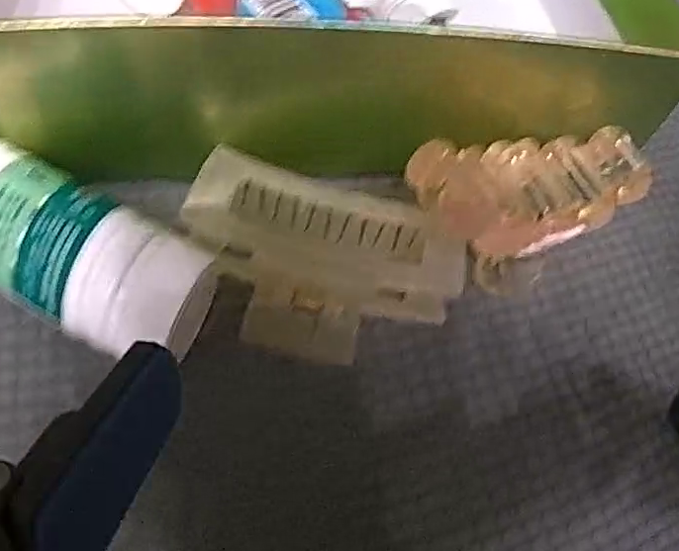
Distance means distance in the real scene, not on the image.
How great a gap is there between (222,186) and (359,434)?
0.082 meters

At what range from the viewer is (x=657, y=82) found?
18.9 cm

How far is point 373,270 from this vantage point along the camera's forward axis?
0.173m

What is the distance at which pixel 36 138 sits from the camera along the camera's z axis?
0.169 m

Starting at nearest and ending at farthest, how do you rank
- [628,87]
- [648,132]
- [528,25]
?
[628,87], [648,132], [528,25]

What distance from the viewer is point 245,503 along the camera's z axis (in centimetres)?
15.7

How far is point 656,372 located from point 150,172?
190 mm

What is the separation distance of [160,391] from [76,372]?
0.237 ft

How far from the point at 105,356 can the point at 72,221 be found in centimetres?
4.2

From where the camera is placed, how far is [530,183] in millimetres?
184

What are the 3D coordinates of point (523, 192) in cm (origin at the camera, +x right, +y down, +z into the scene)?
(5.6, -2.5, 17.9)

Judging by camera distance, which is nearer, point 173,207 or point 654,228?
point 173,207

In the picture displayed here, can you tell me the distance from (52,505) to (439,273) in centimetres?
12.9

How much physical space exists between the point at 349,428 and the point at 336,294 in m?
0.040

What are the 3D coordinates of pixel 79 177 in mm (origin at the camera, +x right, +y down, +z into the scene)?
(-88, -29, 189)

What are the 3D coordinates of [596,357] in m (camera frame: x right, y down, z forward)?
(0.088, 0.031, 0.197)

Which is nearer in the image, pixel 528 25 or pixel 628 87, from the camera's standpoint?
pixel 628 87

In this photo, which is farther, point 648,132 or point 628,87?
point 648,132

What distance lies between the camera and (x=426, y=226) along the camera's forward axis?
0.181m

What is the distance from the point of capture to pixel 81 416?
0.089 meters

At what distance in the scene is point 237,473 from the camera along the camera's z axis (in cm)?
16.0

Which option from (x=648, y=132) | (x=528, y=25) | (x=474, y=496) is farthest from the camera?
(x=528, y=25)

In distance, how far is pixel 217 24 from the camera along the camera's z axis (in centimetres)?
14.3
